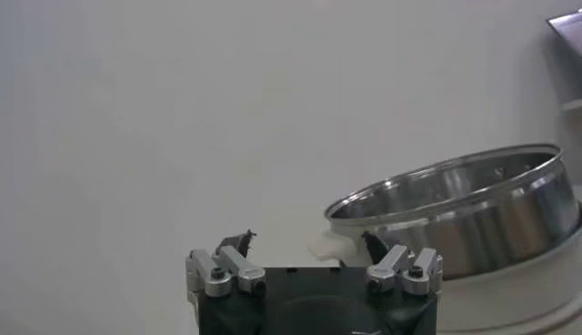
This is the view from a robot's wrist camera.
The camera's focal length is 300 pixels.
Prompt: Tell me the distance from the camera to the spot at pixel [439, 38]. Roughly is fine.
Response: 0.80 metres

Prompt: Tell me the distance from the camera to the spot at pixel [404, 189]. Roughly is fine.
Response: 0.51 metres

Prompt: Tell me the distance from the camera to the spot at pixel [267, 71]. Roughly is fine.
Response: 0.66 metres

